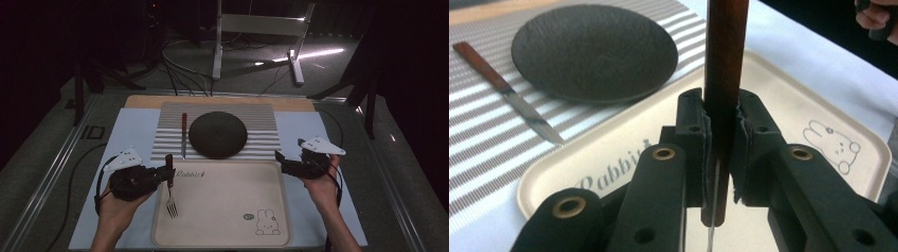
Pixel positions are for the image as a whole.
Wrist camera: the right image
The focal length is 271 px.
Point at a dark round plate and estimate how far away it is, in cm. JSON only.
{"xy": [595, 55], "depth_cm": 36.8}
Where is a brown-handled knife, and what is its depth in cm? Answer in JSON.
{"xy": [504, 86], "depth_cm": 30.2}
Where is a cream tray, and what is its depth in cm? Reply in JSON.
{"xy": [805, 108], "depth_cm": 39.6}
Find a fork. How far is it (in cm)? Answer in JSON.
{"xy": [726, 35], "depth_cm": 8.1}
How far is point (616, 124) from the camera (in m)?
0.300
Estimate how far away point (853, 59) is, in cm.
53.5
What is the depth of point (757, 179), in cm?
7.9
